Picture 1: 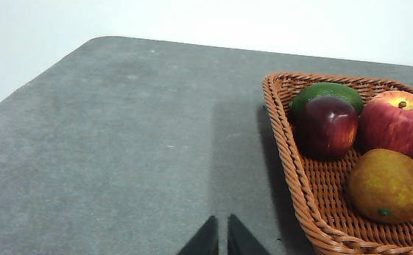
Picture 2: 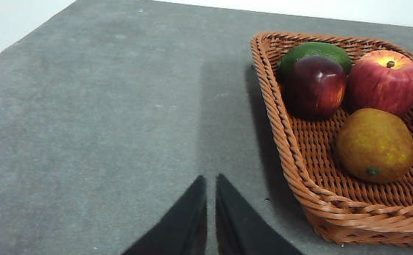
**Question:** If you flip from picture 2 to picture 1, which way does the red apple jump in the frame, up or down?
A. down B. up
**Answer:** A

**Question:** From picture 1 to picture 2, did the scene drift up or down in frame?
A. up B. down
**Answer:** A

